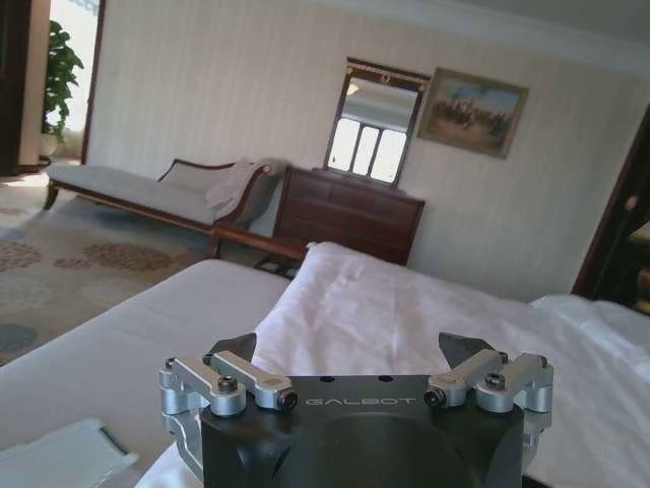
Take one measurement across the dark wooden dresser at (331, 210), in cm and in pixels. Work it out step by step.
Actual span ≈ 112.4 cm
Edges: (281, 200), (416, 228)
Span in pixels = √((416 - 281)² + (228 - 200)²) = 138 px
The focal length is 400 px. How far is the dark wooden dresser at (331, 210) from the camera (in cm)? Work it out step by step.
Distance from the camera = focal length · actual span / span in pixels = 400 · 112.4 / 138 = 325.8 cm
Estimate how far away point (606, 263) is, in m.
3.389
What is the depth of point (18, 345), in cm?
157.6
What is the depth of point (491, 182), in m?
3.522
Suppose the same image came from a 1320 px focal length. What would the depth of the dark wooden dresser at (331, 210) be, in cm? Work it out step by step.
Distance from the camera = focal length · actual span / span in pixels = 1320 · 112.4 / 138 = 1075.1 cm
